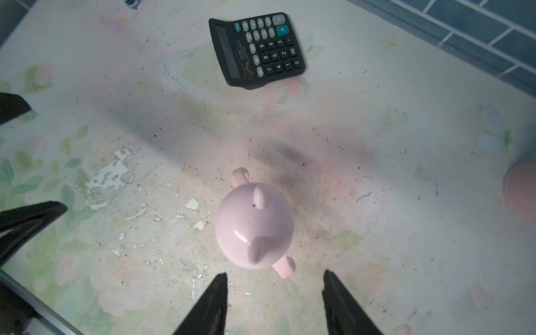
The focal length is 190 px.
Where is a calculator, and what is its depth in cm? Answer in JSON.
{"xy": [259, 55], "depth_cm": 33.1}
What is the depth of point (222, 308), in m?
0.097
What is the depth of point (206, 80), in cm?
34.9
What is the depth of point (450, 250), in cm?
30.7
